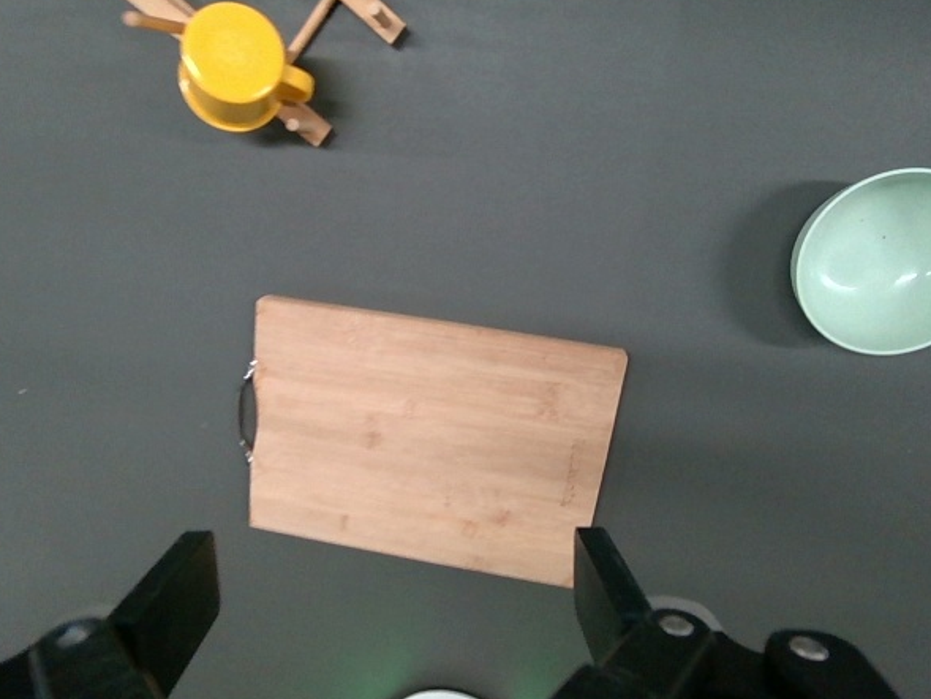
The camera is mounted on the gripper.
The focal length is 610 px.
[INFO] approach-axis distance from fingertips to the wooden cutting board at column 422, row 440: 0.397 metres
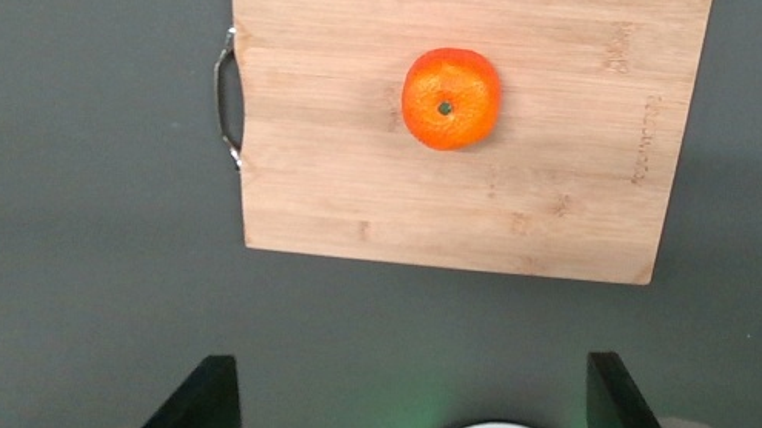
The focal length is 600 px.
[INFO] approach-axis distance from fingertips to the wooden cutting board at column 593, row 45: 0.264 metres
